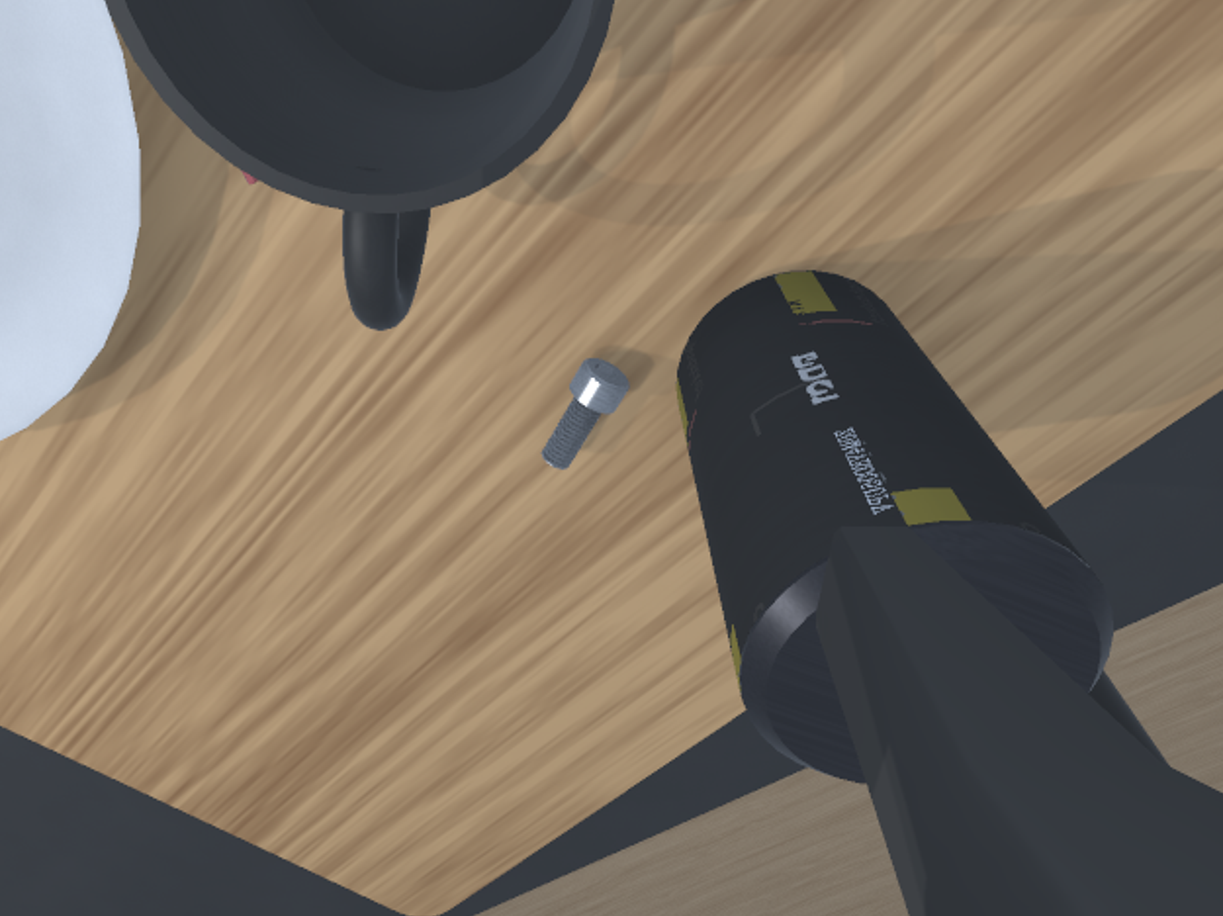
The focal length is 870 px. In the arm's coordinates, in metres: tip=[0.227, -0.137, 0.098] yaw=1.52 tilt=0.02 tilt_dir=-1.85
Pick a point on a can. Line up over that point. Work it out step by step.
Can: at (854, 449)
Spot straight below the gripper: (484, 144)
Gap right in the picture ≈ 0.076 m
Gap up in the picture ≈ -0.034 m
Picture right, in the arm's axes = (cos(yaw), sin(yaw)) = (cos(1.52), sin(1.52)) = (0.051, 0.999)
Picture up, in the arm's axes = (-sin(yaw), cos(yaw)) = (-0.999, 0.051)
Move = gap right × picture right + gap up × picture up = 0.076 × (0.051, 0.999) + (-0.034) × (-0.999, 0.051) = (0.038, 0.074) m
New position = tip + move = (0.227, -0.137) + (0.038, 0.074) = (0.265, -0.063) m
Length of the move = √(0.038² + 0.074²) = 0.083 m
Lined up already (within 0.02 m)? 0.083 ≥ 0.02, so no
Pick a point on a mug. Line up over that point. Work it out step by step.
Mug: at (368, 94)
Spot straight below the gripper: (484, 144)
Gap right in the picture ≈ -0.023 m
Gap up in the picture ≈ 0.017 m
Picture right, in the arm's axes = (cos(yaw), sin(yaw)) = (cos(1.52), sin(1.52)) = (0.051, 0.999)
Picture up, in the arm's axes = (-sin(yaw), cos(yaw)) = (-0.999, 0.051)
Move = gap right × picture right + gap up × picture up = -0.023 × (0.051, 0.999) + 0.017 × (-0.999, 0.051) = (-0.018, -0.022) m
New position = tip + move = (0.227, -0.137) + (-0.018, -0.022) = (0.209, -0.159) m
Length of the move = √((-0.018)² + (-0.022)²) = 0.028 m
Lined up already (within 0.02 m)? 0.028 ≥ 0.02, so no
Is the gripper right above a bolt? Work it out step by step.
Bolt: at (580, 415)
Spot straight below the gripper: (484, 144)
Gap right in the picture ≈ 0.026 m
Gap up in the picture ≈ -0.074 m
Picture right, in the arm's axes = (cos(yaw), sin(yaw)) = (cos(1.52), sin(1.52)) = (0.051, 0.999)
Picture up, in the arm's axes = (-sin(yaw), cos(yaw)) = (-0.999, 0.051)
Move = gap right × picture right + gap up × picture up = 0.026 × (0.051, 0.999) + (-0.074) × (-0.999, 0.051) = (0.075, 0.022) m
New position = tip + move = (0.227, -0.137) + (0.075, 0.022) = (0.302, -0.115) m
Length of the move = √(0.075² + 0.022²) = 0.078 m
Lined up (within 0.02 m)? 0.078 ≥ 0.02, so no
